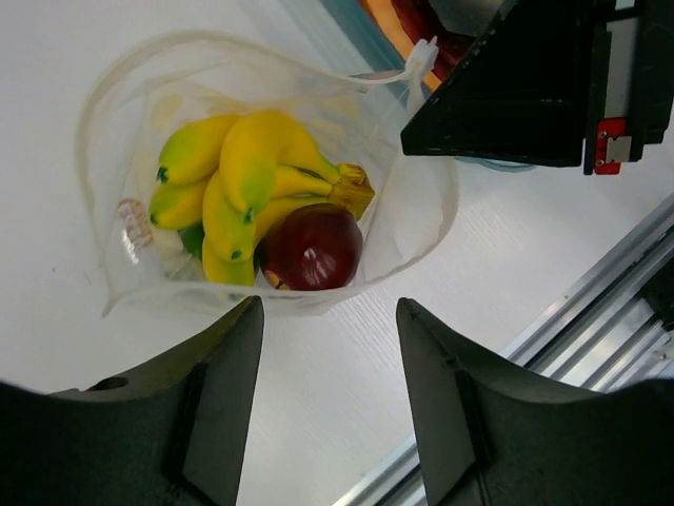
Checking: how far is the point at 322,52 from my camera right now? About 0.433 m
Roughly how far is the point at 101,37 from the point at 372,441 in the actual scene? About 0.483 m
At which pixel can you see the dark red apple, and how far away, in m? 313,246, 0.309 m
